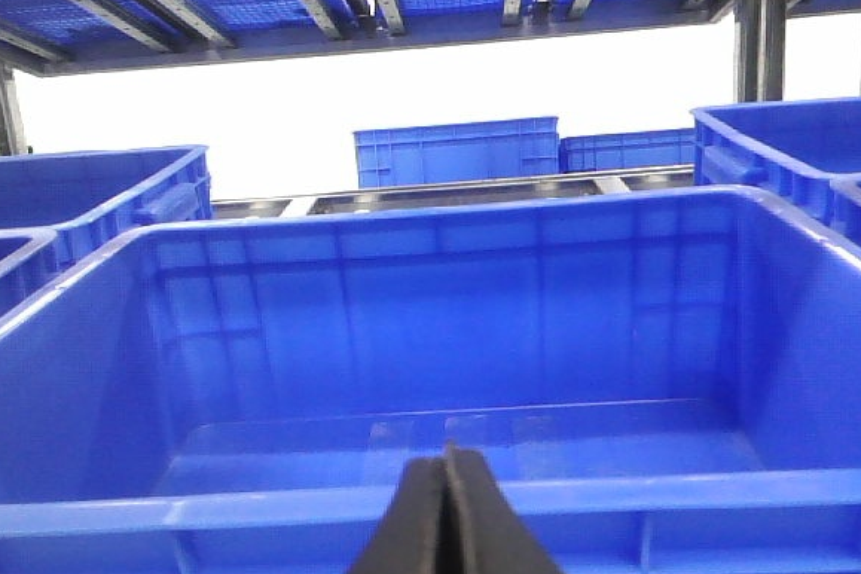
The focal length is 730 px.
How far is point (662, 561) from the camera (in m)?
0.22
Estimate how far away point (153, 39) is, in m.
1.96
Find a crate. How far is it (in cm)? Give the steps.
Pixel: (506, 147)
Edge pixels: (357, 160), (556, 145)
Size in the image = sqrt((556 - 357)**2 + (160 - 145)**2) = 200 px
Physical size ~ 41.8 cm
Distance from the camera = focal length * physical size / size in the image = 730 * 41.8 / 200 = 152.6 cm
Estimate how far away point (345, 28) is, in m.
2.04
